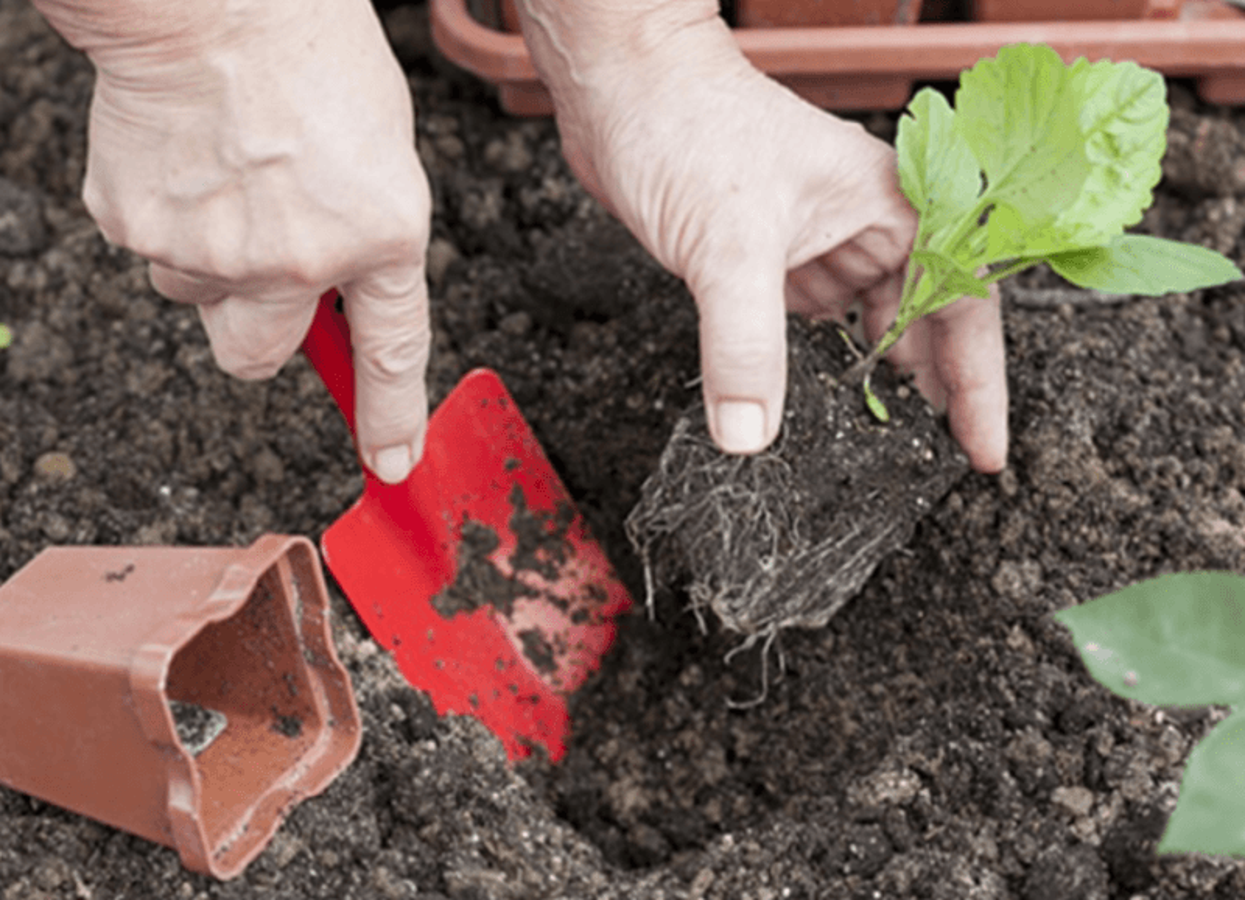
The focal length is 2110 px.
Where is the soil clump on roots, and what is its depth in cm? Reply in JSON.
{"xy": [796, 495], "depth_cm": 65.3}
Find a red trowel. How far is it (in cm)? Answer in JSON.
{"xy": [475, 558], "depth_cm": 72.1}
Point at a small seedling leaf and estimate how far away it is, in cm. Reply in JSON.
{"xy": [1118, 145], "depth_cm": 59.6}
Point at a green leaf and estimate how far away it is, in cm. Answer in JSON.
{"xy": [1024, 130], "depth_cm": 59.3}
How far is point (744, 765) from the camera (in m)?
0.69
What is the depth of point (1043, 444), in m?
0.69
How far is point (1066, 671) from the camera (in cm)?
66.1
